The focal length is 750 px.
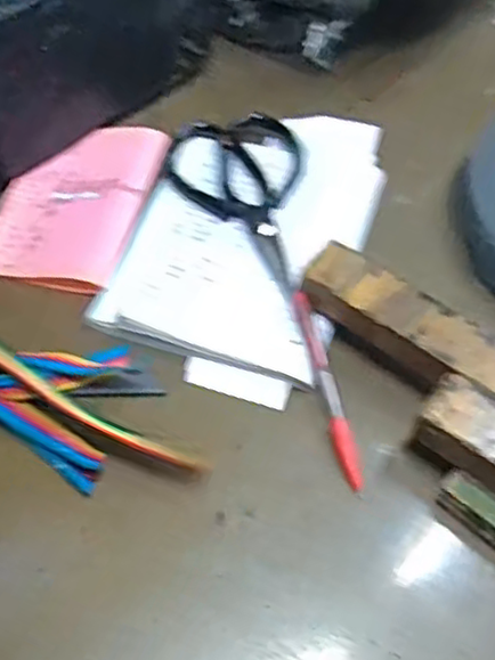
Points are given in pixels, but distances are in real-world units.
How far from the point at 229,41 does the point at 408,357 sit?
34.9cm

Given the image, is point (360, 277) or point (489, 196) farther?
point (489, 196)

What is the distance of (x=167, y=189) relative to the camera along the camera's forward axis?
0.561 metres

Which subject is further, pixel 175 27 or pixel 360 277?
pixel 175 27

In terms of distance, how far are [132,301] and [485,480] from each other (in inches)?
9.53

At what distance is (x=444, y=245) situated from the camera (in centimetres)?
58.7

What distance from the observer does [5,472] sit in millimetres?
421

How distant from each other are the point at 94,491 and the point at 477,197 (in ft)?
1.098

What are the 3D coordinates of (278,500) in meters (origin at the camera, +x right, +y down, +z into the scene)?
(0.018, 0.100, 0.426)

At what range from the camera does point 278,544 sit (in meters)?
0.412

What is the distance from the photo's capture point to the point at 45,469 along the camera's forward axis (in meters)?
0.424

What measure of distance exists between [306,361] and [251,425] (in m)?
0.054

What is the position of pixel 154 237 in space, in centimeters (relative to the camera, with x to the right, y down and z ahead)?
(-6.5, -6.1, 52.9)

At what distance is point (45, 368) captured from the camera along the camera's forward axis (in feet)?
1.484

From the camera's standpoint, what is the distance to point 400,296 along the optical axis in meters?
0.470

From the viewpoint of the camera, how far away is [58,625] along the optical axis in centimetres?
38.2

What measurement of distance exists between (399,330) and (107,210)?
22.7 cm

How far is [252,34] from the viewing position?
675 millimetres

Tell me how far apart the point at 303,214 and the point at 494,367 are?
0.587 feet

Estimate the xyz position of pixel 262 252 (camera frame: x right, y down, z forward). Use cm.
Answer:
(0.9, -5.0, 52.3)
